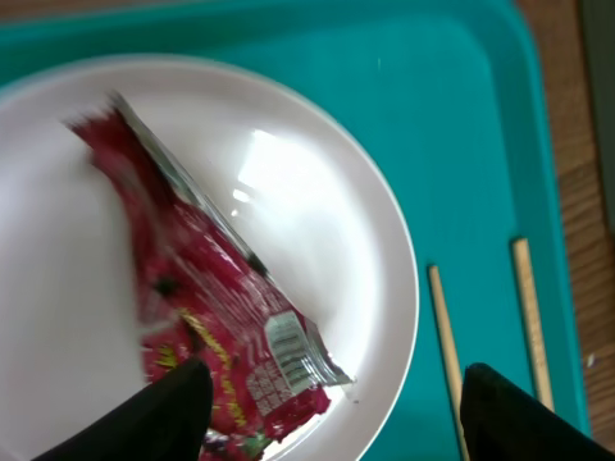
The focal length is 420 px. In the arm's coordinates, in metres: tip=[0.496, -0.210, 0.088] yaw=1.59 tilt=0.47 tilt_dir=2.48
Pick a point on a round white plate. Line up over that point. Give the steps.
Round white plate: pixel (33, 354)
Where the gripper would land: (289, 315)
Gap right in the image ~ -0.088 m
Gap up in the image ~ -0.016 m
Image right, in the arm's axes = (cos(yaw), sin(yaw)) = (cos(1.59), sin(1.59)) = (-0.019, 1.000)
Image up, in the arm's axes = (-sin(yaw), cos(yaw)) = (-1.000, -0.019)
Move = gap right * image right + gap up * image up = -0.088 * (-0.019, 1.000) + (-0.016) * (-1.000, -0.019) = (0.018, -0.088) m
Target = tip + move = (0.496, -0.210) + (0.018, -0.088) = (0.514, -0.298) m
Distance to move = sqrt(0.018**2 + (-0.088)**2) = 0.090 m
Lined up before the move (within 0.02 m)? 0.090 >= 0.02, so no
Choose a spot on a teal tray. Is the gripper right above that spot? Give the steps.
Teal tray: pixel (418, 68)
Where the gripper would land: (289, 315)
Gap right in the image ~ 0.066 m
Gap up in the image ~ 0.099 m
Image right, in the arm's axes = (cos(yaw), sin(yaw)) = (cos(1.59), sin(1.59)) = (-0.019, 1.000)
Image up, in the arm's axes = (-sin(yaw), cos(yaw)) = (-1.000, -0.019)
Move = gap right * image right + gap up * image up = 0.066 * (-0.019, 1.000) + 0.099 * (-1.000, -0.019) = (-0.100, 0.064) m
Target = tip + move = (0.496, -0.210) + (-0.100, 0.064) = (0.396, -0.146) m
Distance to move = sqrt((-0.100)**2 + 0.064**2) = 0.119 m
Lined up (within 0.02 m)? 0.119 >= 0.02, so no
